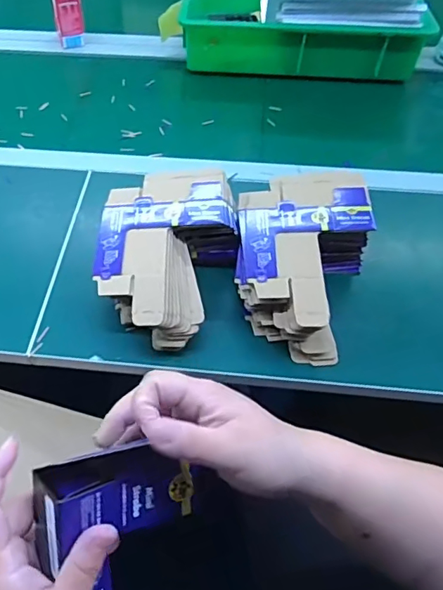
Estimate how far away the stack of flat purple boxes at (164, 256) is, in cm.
55.8
